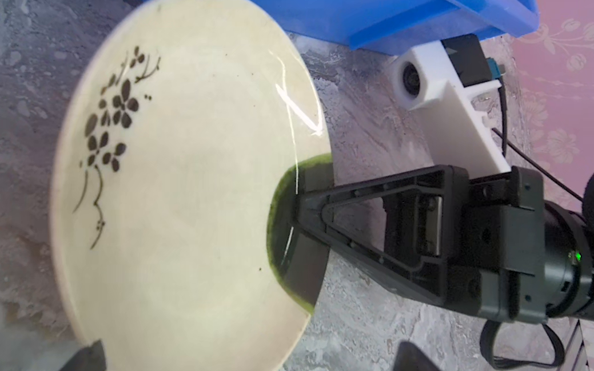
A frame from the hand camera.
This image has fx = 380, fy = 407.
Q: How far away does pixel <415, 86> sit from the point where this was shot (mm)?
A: 238 millimetres or so.
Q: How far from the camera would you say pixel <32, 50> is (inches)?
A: That's 4.9 inches.
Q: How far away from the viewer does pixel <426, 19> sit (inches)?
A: About 8.6 inches.
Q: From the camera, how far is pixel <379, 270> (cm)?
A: About 20.4 centimetres.
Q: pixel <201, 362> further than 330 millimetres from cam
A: no
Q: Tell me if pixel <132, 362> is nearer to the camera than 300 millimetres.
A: yes
